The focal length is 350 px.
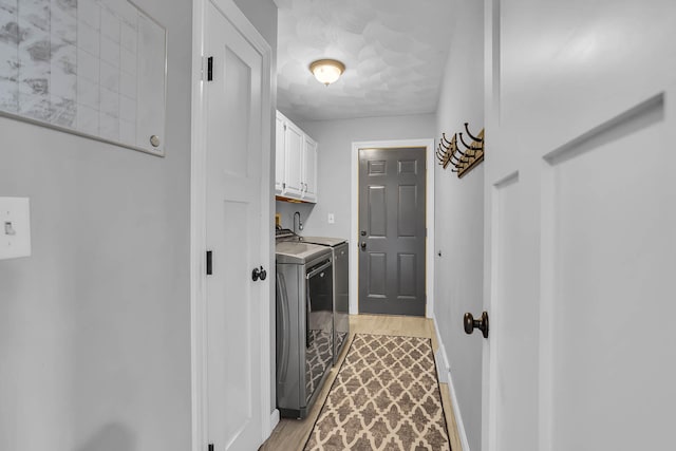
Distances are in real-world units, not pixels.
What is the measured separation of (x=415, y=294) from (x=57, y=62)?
3.94 m

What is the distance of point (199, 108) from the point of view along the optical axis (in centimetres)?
126

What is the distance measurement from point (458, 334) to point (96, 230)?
1.86 m

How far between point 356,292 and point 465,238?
8.48ft

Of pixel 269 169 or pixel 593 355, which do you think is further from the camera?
pixel 269 169

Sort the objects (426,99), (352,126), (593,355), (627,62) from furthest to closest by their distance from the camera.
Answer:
(352,126) → (426,99) → (593,355) → (627,62)

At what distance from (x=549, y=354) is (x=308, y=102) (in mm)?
3607

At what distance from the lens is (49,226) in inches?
29.6

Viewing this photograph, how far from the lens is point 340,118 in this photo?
429cm

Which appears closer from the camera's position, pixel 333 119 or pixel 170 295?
pixel 170 295

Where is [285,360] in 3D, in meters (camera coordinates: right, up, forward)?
(-0.30, -0.79, 2.04)

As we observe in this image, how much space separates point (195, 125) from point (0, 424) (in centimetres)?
95

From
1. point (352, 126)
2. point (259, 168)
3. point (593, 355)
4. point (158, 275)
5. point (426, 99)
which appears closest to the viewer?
point (593, 355)

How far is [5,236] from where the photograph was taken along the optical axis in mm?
651

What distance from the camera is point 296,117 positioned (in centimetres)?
427

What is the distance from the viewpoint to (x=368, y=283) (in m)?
4.29

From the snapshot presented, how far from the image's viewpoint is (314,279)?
2.22 m

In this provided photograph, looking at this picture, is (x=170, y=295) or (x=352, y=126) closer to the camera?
(x=170, y=295)

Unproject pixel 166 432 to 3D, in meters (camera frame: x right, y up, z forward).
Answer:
(-0.55, -0.66, 1.12)

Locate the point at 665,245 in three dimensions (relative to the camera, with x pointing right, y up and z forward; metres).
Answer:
(0.26, -0.02, 0.27)

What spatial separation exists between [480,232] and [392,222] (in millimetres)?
2737

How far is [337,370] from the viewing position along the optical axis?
8.82 ft

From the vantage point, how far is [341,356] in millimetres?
2949
